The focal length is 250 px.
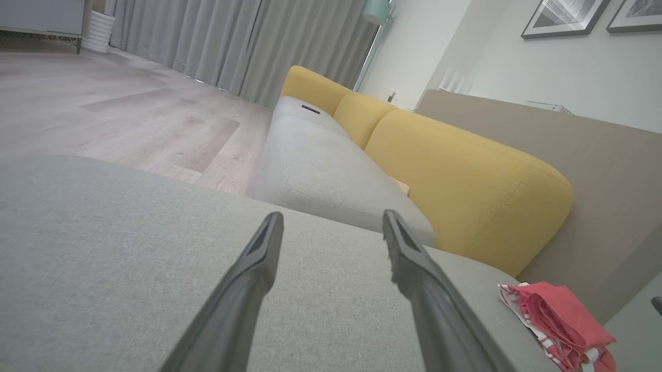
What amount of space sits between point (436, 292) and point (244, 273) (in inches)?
2.16

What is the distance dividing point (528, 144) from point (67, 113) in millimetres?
2090

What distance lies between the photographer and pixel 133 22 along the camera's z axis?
2877 mm

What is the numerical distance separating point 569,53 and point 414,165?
1.033m

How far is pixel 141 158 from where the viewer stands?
3.574 ft

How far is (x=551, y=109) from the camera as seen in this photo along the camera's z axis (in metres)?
1.000

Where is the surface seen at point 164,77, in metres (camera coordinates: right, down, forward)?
(-1.757, -1.271, 2.608)

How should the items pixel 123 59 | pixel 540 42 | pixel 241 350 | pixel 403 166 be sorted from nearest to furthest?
pixel 241 350 → pixel 403 166 → pixel 540 42 → pixel 123 59

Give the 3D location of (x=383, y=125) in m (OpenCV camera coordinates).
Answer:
(0.339, -0.464, 1.625)

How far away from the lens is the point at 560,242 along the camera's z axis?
0.802 m

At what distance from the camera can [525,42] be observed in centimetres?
148.8

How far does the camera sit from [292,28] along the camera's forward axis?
3201mm

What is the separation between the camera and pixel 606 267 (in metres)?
0.674

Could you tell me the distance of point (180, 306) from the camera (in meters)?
0.217

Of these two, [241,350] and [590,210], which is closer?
[241,350]

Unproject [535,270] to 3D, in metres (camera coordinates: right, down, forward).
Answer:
(0.703, 0.252, 0.845)

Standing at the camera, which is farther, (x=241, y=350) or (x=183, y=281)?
(x=183, y=281)

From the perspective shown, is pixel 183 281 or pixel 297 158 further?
pixel 297 158

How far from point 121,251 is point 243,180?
1111 mm

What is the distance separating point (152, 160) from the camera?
3.666 ft

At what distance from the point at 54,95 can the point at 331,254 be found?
1.806 metres

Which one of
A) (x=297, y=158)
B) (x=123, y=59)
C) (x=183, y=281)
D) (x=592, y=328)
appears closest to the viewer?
(x=183, y=281)

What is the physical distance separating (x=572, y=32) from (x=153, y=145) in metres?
2.209
